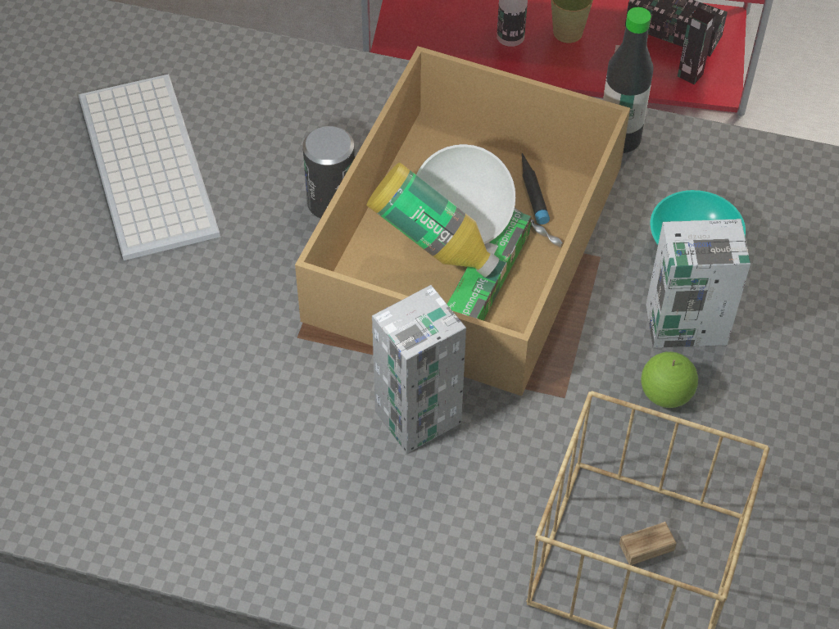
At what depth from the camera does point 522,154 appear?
86.26 inches

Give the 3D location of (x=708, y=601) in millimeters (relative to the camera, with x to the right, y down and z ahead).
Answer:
(328, 326, 1820)

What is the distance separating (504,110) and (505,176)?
152 millimetres

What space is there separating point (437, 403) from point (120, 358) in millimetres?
420

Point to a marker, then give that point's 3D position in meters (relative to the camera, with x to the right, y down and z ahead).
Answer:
(534, 193), at (0.154, -0.162, 2.141)

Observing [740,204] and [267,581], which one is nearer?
[267,581]

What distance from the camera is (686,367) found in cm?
193.2

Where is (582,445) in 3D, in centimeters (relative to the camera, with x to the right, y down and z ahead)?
(19.2, 15.3, 187.9)

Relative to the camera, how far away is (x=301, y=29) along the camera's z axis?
3.522 metres

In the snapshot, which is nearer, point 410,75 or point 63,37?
point 410,75

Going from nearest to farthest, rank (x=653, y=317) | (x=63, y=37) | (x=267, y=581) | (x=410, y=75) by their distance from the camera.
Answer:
(x=267, y=581), (x=653, y=317), (x=410, y=75), (x=63, y=37)

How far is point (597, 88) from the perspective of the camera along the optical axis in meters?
3.402

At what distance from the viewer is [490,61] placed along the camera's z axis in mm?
3447

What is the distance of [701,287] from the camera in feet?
6.298

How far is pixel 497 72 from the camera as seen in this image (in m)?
2.133

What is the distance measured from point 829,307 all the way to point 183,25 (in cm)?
101.1

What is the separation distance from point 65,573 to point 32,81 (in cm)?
77.9

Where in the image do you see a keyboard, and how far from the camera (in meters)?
[147,167], 2.173 meters

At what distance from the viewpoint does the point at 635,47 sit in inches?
81.32
